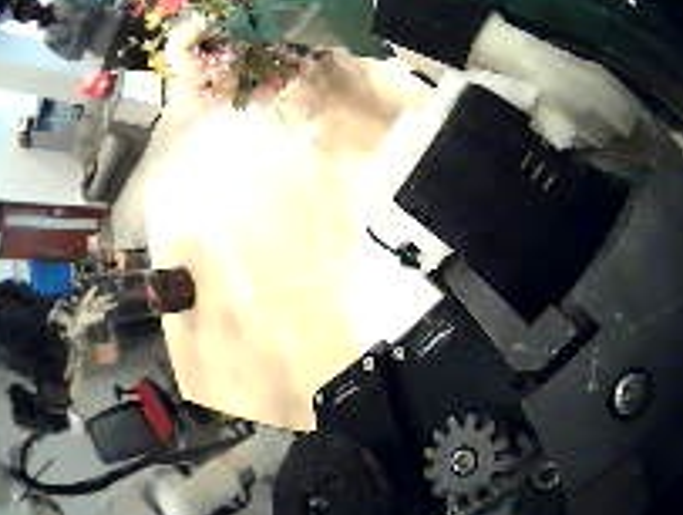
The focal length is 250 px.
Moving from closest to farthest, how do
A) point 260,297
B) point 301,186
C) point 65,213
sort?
1. point 301,186
2. point 260,297
3. point 65,213

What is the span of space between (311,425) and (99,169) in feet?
12.464

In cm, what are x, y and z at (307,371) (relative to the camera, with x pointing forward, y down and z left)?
(43.6, 20.2, 5.3)

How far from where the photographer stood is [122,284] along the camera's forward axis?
43.9cm

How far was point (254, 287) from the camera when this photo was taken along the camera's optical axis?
48.0cm

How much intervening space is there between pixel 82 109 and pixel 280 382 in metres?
4.253

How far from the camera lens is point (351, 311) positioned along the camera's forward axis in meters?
0.384

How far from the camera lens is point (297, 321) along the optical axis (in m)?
0.435

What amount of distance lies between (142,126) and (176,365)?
2814mm

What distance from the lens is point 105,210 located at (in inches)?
119.77

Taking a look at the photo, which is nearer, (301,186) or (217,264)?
(301,186)

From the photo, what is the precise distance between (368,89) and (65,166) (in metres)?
4.862

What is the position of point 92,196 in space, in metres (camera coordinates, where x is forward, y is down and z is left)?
(2.535, -0.690, 3.602)

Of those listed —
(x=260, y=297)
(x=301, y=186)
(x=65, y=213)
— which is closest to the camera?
(x=301, y=186)

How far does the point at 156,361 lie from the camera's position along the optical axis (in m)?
2.216

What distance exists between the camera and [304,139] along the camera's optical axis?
1.272 feet

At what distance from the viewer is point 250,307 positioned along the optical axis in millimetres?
491

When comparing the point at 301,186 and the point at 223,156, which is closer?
the point at 301,186

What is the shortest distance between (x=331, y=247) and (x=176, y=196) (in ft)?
1.710

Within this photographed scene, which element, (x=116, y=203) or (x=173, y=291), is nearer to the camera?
(x=173, y=291)

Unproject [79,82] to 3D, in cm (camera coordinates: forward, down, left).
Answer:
(154.5, -199.4, 321.7)

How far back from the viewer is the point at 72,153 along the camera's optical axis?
7.660 ft

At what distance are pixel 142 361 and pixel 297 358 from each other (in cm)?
270.4
